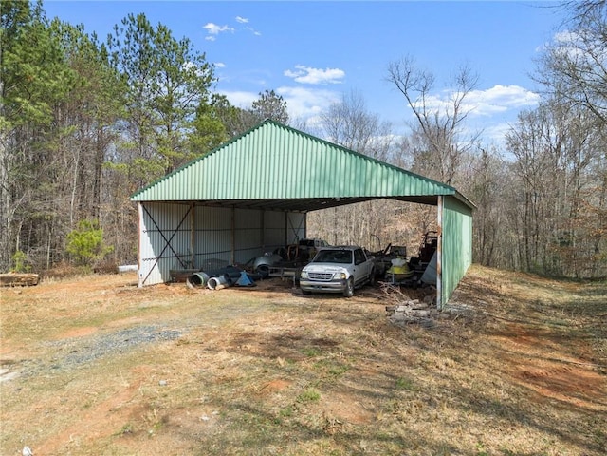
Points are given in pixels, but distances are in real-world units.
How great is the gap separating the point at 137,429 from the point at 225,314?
609cm

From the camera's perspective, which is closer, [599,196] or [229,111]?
[599,196]

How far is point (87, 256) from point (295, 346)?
1528 cm

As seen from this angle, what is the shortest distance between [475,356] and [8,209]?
66.6 ft

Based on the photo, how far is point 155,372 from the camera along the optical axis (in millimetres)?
6215

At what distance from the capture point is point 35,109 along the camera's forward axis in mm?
16766

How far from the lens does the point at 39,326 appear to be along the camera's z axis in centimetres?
948

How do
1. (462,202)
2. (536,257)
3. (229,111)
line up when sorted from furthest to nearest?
(229,111), (536,257), (462,202)

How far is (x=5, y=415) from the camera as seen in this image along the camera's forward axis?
4.86m

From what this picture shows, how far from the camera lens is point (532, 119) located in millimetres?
26672

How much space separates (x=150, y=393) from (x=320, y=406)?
242 centimetres

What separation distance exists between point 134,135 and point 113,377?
22500 mm

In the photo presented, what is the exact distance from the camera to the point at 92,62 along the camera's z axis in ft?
72.5

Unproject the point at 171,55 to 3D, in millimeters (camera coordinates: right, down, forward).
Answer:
(-8176, -10638, 23703)

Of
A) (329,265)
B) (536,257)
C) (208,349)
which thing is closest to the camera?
(208,349)

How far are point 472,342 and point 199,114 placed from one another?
23.3 meters

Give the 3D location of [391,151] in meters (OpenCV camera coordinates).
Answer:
(8.81, -7.66, 38.50)

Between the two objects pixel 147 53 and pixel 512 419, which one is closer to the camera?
pixel 512 419

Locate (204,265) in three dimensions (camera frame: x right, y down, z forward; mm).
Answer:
(-4667, 1764, 18062)

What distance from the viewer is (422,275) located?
14266mm

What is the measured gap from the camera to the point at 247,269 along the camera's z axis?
19.5 meters

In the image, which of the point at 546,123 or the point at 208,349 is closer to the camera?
the point at 208,349

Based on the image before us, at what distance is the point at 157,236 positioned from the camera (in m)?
16.2
